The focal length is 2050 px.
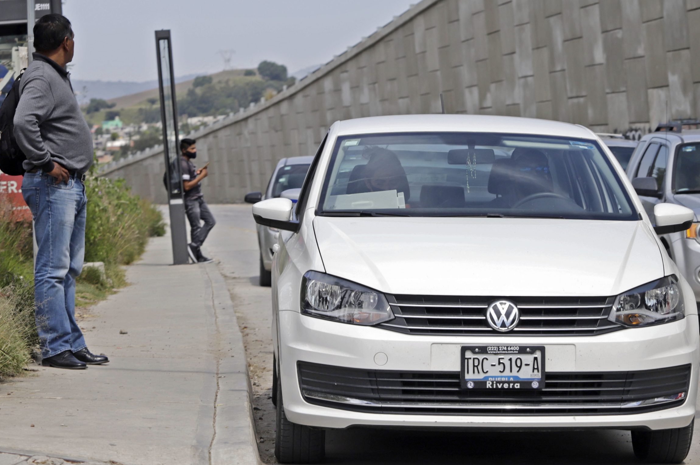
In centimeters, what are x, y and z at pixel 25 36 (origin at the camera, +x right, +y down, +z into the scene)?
(-342, -207, 2159)

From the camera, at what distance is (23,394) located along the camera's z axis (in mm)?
10676

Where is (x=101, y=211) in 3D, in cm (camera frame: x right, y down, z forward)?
(-350, -30, 2884)

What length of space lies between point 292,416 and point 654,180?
7.35m

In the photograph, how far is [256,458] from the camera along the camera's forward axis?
861cm

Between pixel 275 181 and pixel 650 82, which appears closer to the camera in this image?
pixel 275 181

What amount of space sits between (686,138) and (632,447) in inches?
412

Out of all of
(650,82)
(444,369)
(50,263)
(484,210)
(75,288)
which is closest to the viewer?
(444,369)

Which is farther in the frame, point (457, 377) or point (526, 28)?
point (526, 28)

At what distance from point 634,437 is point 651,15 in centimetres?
4784

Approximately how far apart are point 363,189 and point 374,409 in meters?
2.40

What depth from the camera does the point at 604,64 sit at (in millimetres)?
63065

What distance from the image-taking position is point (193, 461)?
328 inches

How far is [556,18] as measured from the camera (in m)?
70.4

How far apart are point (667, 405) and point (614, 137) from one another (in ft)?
84.1

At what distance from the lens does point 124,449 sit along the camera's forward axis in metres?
8.45

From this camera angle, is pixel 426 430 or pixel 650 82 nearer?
pixel 426 430

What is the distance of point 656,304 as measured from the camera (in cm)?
882

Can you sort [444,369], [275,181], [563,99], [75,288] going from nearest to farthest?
[444,369], [75,288], [275,181], [563,99]

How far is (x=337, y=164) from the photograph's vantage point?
1112 centimetres

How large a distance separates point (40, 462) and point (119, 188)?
31864mm

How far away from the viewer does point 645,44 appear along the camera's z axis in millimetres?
57250

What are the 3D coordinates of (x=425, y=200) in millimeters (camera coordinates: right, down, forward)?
(393, -165, 10701)
